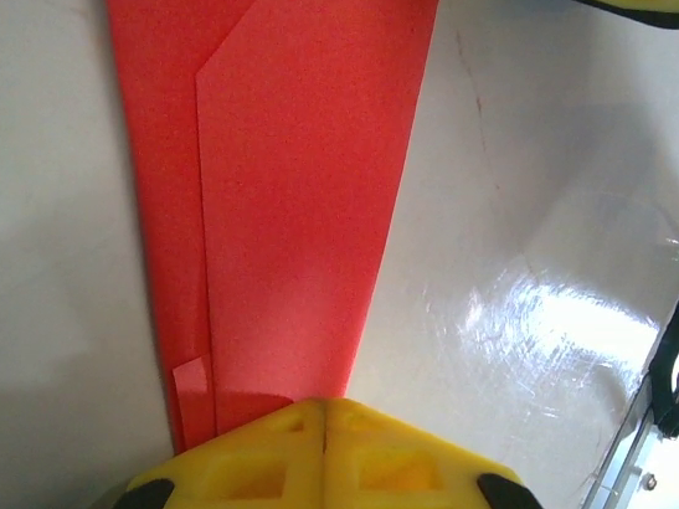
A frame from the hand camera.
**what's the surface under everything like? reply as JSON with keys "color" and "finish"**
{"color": "off-white", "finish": "glossy"}

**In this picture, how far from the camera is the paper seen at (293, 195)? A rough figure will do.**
8 centimeters

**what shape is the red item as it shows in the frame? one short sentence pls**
It's a long, flat strip that narrows toward the gripper.

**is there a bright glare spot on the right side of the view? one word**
Yes

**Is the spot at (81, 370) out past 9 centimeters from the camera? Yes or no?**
no

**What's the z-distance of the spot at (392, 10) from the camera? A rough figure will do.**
9 centimeters

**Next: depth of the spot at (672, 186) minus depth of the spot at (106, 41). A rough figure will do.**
19 centimeters

